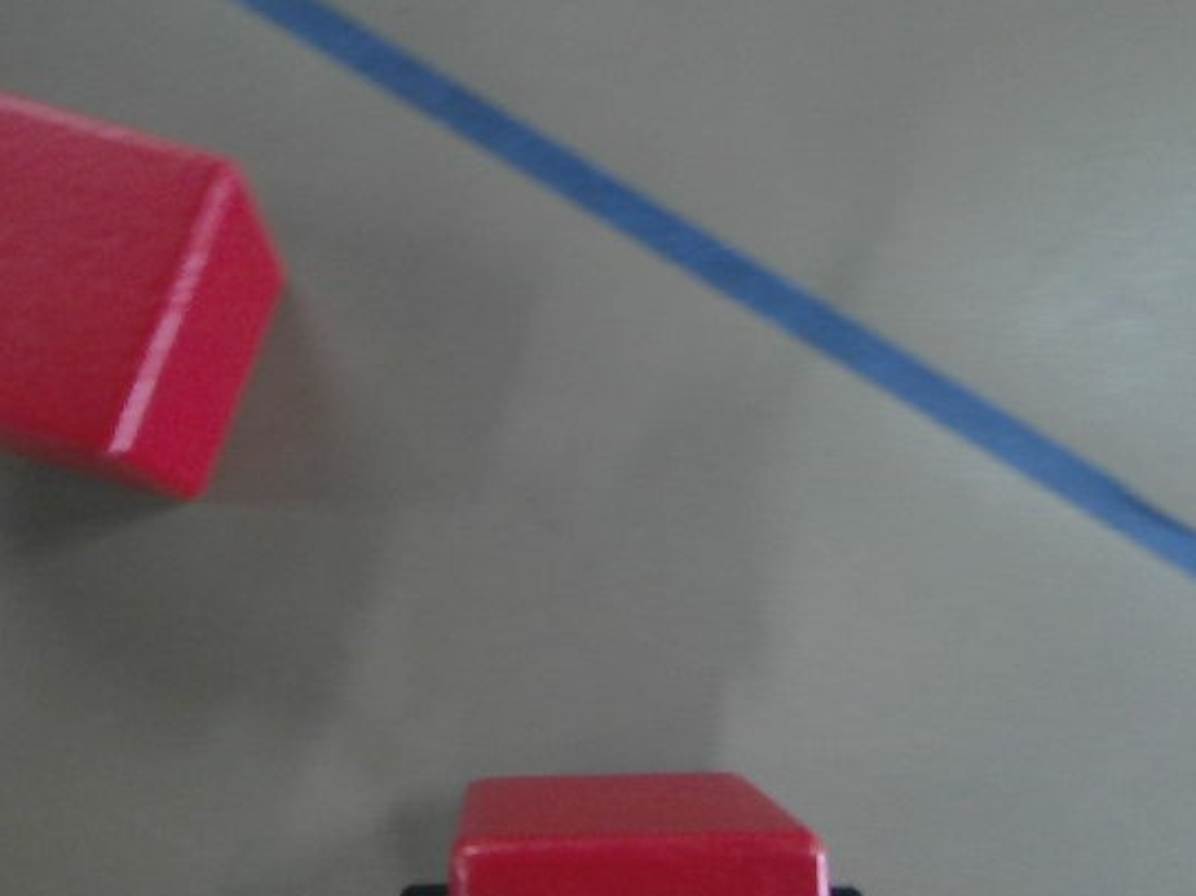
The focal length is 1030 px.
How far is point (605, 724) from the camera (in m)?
0.200
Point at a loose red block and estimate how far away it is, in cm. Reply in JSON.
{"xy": [56, 274], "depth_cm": 15.6}
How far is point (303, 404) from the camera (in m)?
0.207
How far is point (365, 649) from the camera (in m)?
0.198
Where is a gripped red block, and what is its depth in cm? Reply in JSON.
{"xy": [638, 848], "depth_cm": 14.1}
